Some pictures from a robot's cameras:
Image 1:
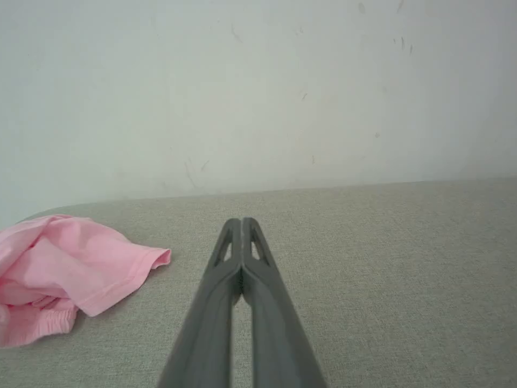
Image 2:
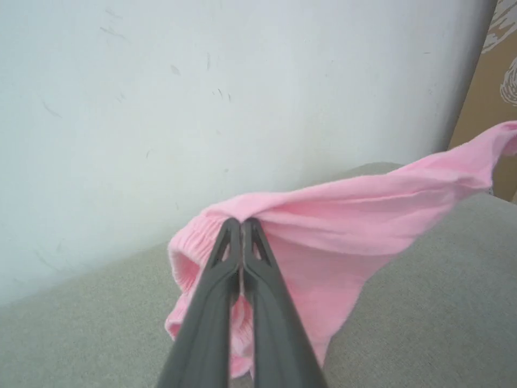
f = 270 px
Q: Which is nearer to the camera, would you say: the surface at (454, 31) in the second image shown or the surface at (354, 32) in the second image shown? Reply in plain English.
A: The surface at (454, 31) in the second image shown and the surface at (354, 32) in the second image shown differ in depth, and the closer of them is the surface at (354, 32) in the second image shown.
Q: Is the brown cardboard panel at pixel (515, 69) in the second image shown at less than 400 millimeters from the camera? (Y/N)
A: N.
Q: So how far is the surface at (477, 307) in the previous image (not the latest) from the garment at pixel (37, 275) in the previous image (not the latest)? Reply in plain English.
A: Measured point to point, the surface at (477, 307) in the previous image (not the latest) and the garment at pixel (37, 275) in the previous image (not the latest) are 392 millimeters apart.
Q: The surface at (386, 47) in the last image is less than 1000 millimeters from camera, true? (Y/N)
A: Y.
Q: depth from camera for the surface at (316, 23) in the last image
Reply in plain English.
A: The camera is separated from the surface at (316, 23) in the last image by 543 millimeters.
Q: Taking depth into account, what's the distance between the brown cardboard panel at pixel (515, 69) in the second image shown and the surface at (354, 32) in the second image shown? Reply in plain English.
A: A string stretched from the brown cardboard panel at pixel (515, 69) in the second image shown to the surface at (354, 32) in the second image shown would measure 535 millimeters.
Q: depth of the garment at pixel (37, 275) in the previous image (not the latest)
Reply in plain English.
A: The distance between the lens and the garment at pixel (37, 275) in the previous image (not the latest) is 223 millimeters.
